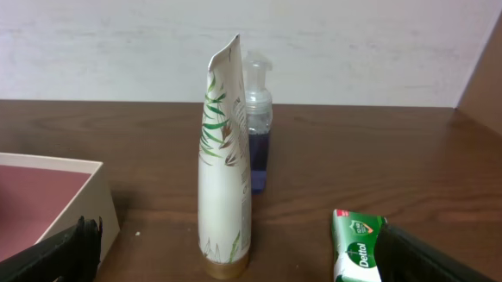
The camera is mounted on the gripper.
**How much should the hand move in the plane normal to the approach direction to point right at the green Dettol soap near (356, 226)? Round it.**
It's 5in right and 5in down in the gripper's frame.

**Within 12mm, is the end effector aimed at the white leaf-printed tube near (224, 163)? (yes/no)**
No.

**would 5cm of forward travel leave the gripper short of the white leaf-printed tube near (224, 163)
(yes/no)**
Yes.

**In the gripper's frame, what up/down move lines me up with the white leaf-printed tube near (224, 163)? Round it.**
It's 1in down in the gripper's frame.

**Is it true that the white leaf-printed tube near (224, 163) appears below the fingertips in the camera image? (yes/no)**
No.

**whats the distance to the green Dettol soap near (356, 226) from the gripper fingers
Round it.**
Close to 9in.

